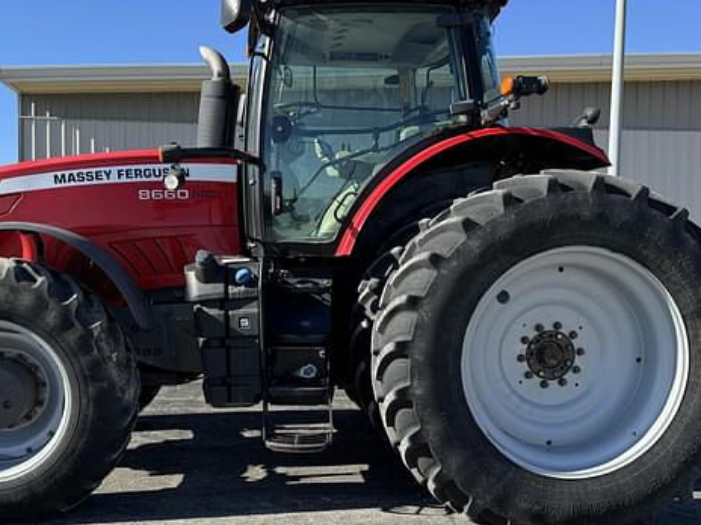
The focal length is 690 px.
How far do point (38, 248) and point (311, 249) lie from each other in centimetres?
147

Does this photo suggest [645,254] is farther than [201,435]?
No

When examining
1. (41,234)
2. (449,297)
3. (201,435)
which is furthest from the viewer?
(201,435)

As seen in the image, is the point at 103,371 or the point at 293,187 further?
the point at 293,187

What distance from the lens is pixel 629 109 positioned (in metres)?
13.0

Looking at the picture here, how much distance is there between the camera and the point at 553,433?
10.4 feet

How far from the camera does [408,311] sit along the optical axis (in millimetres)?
2921

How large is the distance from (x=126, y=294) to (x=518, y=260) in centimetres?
186

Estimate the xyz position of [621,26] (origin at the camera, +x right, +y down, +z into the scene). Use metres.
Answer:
(3.32, -2.90, 8.94)

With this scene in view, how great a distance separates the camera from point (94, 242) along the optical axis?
3.63 m

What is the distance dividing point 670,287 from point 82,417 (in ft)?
8.67

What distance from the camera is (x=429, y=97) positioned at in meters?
3.78

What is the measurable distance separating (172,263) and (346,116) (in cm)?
122

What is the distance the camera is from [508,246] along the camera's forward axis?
3.00 meters

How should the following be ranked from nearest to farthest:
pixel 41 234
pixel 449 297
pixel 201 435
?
pixel 449 297
pixel 41 234
pixel 201 435

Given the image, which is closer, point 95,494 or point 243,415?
point 95,494

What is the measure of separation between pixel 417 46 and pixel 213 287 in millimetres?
1674

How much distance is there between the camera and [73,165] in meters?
3.61

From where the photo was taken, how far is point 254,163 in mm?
3623

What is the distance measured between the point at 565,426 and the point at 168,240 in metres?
2.21

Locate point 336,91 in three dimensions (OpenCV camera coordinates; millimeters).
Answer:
(-80, -904, 3699)

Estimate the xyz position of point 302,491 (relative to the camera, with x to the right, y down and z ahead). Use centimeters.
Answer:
(-25, 119, 352)

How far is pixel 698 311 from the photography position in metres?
3.06
